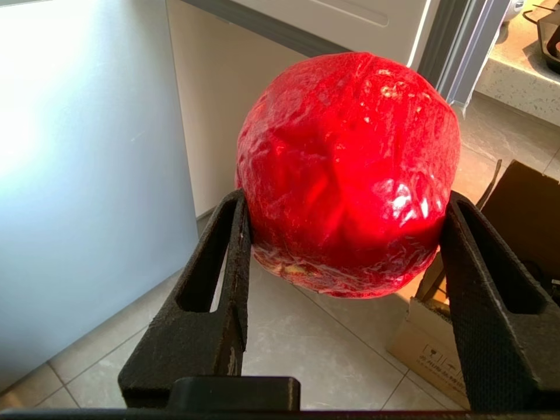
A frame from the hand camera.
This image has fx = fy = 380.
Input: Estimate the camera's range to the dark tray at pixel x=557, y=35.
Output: 0.418 m
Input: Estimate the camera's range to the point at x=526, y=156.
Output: 1.671 m
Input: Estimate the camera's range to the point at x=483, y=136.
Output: 1.767 m
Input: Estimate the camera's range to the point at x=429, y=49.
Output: 0.342 m
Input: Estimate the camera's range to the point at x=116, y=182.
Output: 0.818 m
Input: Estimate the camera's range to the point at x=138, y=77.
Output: 0.727 m
